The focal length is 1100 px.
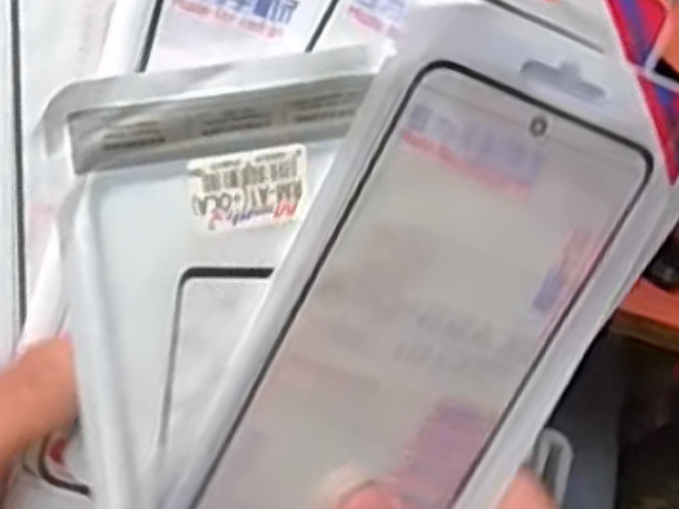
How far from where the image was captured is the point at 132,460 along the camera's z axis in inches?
11.56

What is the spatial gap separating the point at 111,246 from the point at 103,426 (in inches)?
2.03

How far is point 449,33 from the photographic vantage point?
10.60 inches

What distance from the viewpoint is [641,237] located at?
1.020 feet

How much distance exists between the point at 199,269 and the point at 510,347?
0.09 metres

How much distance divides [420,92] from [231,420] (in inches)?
3.92

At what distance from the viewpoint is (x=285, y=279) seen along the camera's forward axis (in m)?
0.28

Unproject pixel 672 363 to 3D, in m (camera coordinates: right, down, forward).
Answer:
(0.281, 0.092, 1.038)

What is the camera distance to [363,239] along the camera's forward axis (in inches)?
11.28

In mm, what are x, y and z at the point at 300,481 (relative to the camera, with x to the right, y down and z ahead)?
(-12, 62, 312)

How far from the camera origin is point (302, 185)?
0.907 feet

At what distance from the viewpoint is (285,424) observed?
302 millimetres

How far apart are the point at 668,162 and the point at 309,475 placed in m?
0.13

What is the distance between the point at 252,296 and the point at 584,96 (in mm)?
97

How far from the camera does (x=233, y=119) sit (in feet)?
0.87

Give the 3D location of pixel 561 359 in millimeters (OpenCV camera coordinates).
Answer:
(58, 28, 320)

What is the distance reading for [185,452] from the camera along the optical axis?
0.30 meters

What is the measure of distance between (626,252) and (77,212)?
14.7 centimetres
